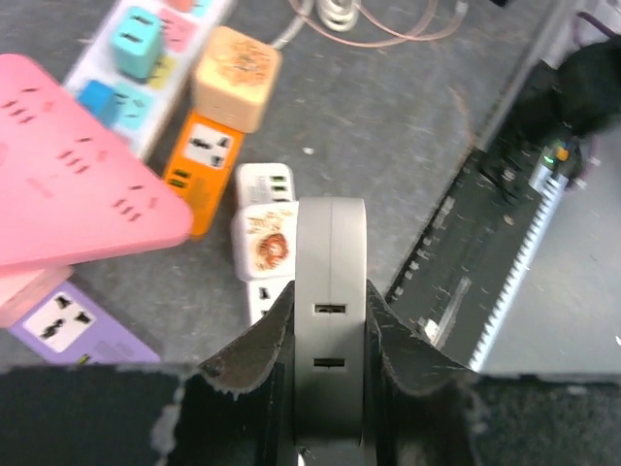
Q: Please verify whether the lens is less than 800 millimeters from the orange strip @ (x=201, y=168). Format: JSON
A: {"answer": true}
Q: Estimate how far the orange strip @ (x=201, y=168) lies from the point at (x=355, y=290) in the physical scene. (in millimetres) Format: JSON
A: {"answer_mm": 303}
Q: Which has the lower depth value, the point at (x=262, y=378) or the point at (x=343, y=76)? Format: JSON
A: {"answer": "point at (x=262, y=378)"}
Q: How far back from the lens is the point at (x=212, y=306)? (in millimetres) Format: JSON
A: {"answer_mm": 385}
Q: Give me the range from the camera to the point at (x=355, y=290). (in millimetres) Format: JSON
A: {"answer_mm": 96}
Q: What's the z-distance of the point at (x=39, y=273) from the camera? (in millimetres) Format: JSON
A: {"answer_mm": 272}
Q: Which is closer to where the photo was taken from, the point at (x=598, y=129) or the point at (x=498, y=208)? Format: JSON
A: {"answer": "point at (x=598, y=129)"}
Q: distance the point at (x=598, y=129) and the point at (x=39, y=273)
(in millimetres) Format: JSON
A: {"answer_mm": 507}
